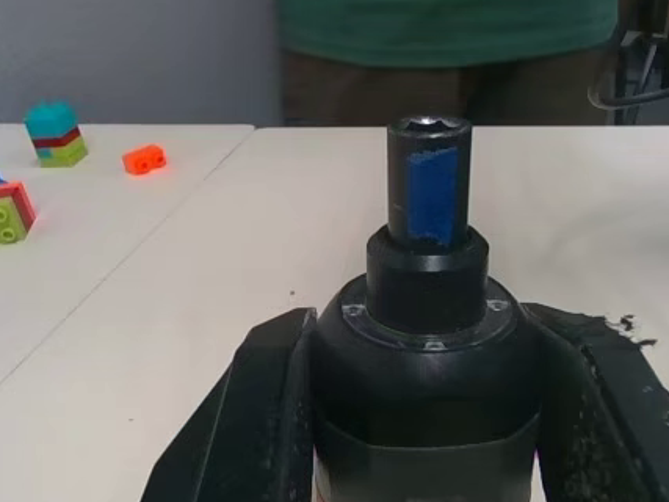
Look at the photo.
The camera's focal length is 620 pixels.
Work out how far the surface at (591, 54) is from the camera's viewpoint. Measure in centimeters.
68.2 centimeters from the camera.

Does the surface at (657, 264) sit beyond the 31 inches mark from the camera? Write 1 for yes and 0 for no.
0

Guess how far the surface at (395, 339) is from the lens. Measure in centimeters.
7.8 centimeters from the camera.

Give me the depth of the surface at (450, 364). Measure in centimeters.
About 7.4 centimeters from the camera.

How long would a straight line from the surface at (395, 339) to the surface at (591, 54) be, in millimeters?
Around 704 millimeters.

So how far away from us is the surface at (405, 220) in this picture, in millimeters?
The surface at (405, 220) sits about 77 millimeters away.

